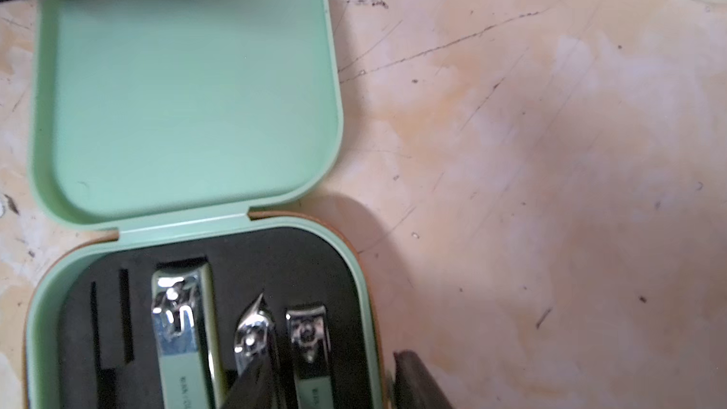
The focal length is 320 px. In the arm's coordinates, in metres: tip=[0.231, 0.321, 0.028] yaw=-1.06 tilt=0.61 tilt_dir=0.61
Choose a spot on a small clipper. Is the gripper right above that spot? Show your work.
Small clipper: at (311, 348)
Spot straight below the gripper: (330, 375)
Gap right in the picture: about -0.006 m
Gap up in the picture: about 0.008 m
Picture right, in the arm's axes = (cos(yaw), sin(yaw)) = (cos(-1.06), sin(-1.06)) = (0.489, -0.872)
Picture up, in the arm's axes = (-sin(yaw), cos(yaw)) = (0.872, 0.489)
Move = gap right * picture right + gap up * picture up = -0.006 * (0.489, -0.872) + 0.008 * (0.872, 0.489) = (0.004, 0.009) m
Goal = tip + move = (0.231, 0.321) + (0.004, 0.009) = (0.235, 0.330) m
Distance to move = sqrt(0.004^2 + 0.009^2) = 0.010 m
Lined up (within 0.02 m)? 0.010 < 0.02, so yes
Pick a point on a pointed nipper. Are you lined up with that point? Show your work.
Pointed nipper: at (253, 329)
Spot straight below the gripper: (330, 375)
Gap right in the picture: about -0.025 m
Gap up in the picture: about 0.013 m
Picture right, in the arm's axes = (cos(yaw), sin(yaw)) = (cos(-1.06), sin(-1.06)) = (0.489, -0.872)
Picture up, in the arm's axes = (-sin(yaw), cos(yaw)) = (0.872, 0.489)
Move = gap right * picture right + gap up * picture up = -0.025 * (0.489, -0.872) + 0.013 * (0.872, 0.489) = (-0.001, 0.028) m
Goal = tip + move = (0.231, 0.321) + (-0.001, 0.028) = (0.230, 0.349) m
Distance to move = sqrt((-0.001)^2 + 0.028^2) = 0.028 m
Lined up (within 0.02 m)? 0.028 >= 0.02, so no
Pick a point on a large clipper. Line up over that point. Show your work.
Large clipper: at (182, 338)
Spot straight below the gripper: (330, 375)
Gap right in the picture: about -0.047 m
Gap up in the picture: about 0.010 m
Picture right, in the arm's axes = (cos(yaw), sin(yaw)) = (cos(-1.06), sin(-1.06)) = (0.489, -0.872)
Picture up, in the arm's axes = (-sin(yaw), cos(yaw)) = (0.872, 0.489)
Move = gap right * picture right + gap up * picture up = -0.047 * (0.489, -0.872) + 0.010 * (0.872, 0.489) = (-0.014, 0.046) m
Goal = tip + move = (0.231, 0.321) + (-0.014, 0.046) = (0.217, 0.367) m
Distance to move = sqrt((-0.014)^2 + 0.046^2) = 0.048 m
Lined up already (within 0.02 m)? 0.048 >= 0.02, so no
